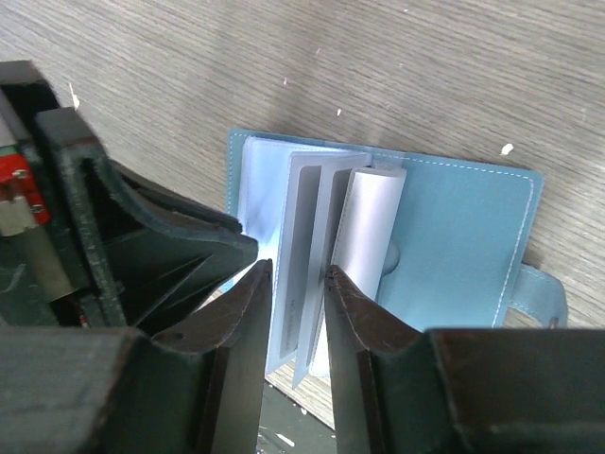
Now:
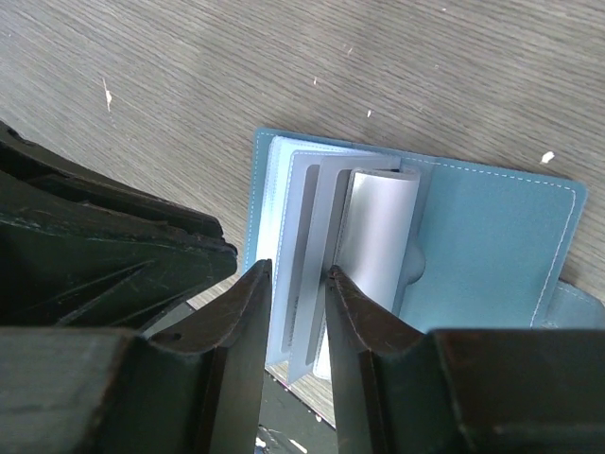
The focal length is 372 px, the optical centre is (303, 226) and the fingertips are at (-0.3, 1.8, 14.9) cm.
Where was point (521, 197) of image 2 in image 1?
[485, 187]
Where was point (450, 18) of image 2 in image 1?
[411, 18]
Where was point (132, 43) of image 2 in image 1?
[98, 47]
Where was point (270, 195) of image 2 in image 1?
[246, 195]
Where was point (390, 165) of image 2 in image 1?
[366, 161]
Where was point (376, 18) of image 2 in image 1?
[342, 19]
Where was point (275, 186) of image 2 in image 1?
[250, 187]
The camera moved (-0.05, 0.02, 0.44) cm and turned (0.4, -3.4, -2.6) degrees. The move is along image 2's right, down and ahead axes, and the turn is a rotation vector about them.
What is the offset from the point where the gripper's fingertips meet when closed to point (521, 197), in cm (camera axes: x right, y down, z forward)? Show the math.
Match in image 1: (485, 187)
Lens distortion: small
With the camera's turn undone = (485, 187) rotated by (-0.4, 3.4, 2.6) degrees = (515, 197)
Shift in x = 515 - 521 = -6 px, too small to triangulate
Estimated depth ≈ 15.2 cm
Right of the camera = (x - centre x) × depth / focal length = (521 - 303) × 15.2 / 372 = 8.9 cm
Down from the camera = (y - centre y) × depth / focal length = (197 - 226) × 15.2 / 372 = -1.2 cm
From the fingertips = (right, down, depth) - fingertips = (8.9, -1.2, 15.2) - (-0.3, 1.8, 14.9) = (9.2, -3.0, 0.3) cm
If I closed now, would that point be between the fingertips? no
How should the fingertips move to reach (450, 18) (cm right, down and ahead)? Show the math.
Match in image 1: (411, 18)
Lens distortion: small
With the camera's turn undone = (411, 18) rotated by (-0.4, 3.4, 2.6) degrees = (444, 23)
Shift in x = 444 - 450 = -6 px, too small to triangulate
Estimated depth ≈ 15.9 cm
Right of the camera ≈ 6.4 cm
Down from the camera ≈ -9.0 cm
From the fingertips = (right, down, depth) - fingertips = (6.4, -9.0, 15.9) - (-0.3, 1.8, 14.9) = (6.7, -10.8, 1.0) cm
If I closed now, would that point be between the fingertips? no
